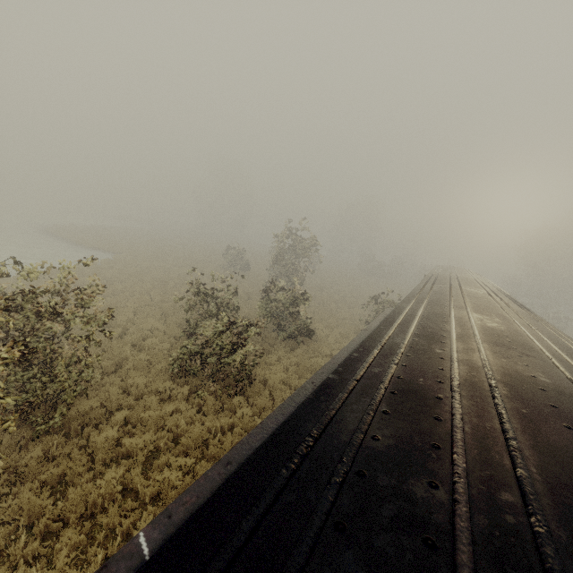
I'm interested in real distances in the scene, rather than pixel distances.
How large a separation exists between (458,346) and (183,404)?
857 centimetres

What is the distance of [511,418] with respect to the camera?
2.10 metres

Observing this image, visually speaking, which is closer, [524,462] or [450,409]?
[524,462]

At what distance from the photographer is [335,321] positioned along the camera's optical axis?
20500mm

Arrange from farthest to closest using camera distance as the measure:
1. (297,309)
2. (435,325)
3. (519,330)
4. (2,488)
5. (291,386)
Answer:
1. (297,309)
2. (291,386)
3. (2,488)
4. (519,330)
5. (435,325)

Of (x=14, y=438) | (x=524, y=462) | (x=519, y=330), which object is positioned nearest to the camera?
(x=524, y=462)

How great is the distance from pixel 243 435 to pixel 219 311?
5934 millimetres

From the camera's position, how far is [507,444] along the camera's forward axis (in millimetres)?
1780

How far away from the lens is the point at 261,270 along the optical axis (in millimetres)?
33594

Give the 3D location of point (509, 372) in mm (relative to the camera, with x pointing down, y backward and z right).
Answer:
(891, -2953, 2303)

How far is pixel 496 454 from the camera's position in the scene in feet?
5.59

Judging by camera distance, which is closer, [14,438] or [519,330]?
[519,330]

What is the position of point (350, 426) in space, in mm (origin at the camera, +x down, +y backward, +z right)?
(932, -1905, 426)

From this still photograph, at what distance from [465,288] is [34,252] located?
1288 inches

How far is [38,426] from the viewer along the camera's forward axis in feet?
23.2

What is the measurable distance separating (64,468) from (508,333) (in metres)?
9.39

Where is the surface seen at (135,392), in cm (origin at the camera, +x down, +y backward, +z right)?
(360, -973, -513)

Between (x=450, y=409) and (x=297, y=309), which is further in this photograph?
(x=297, y=309)

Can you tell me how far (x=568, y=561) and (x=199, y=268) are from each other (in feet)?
97.6

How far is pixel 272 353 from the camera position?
14578mm

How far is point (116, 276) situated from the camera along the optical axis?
21266mm
